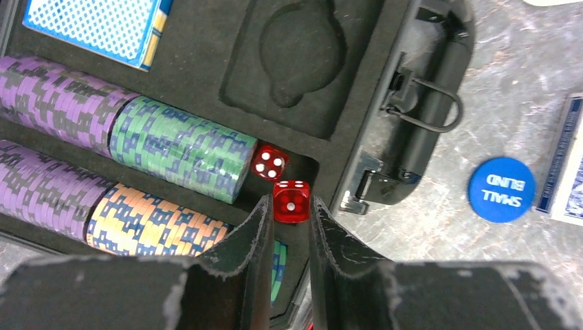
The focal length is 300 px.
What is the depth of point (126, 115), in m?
0.148
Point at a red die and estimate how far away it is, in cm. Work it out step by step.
Pixel: (290, 190)
Edge pixels: (291, 181), (291, 223)
Size in the image = 223 − 181 = 42 px
True size ≈ 2.0 cm
Distance = focal length × true size / size in the image = 300 × 2.0 / 42 = 14.3 cm
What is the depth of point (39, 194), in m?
0.153
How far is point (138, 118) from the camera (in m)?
0.149
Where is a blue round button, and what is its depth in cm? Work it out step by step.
Pixel: (500, 189)
Edge pixels: (468, 190), (535, 190)
Size in the image = 535 − 468 = 67 px
True size ≈ 4.9 cm
Distance = focal length × true size / size in the image = 300 × 4.9 / 67 = 21.9 cm
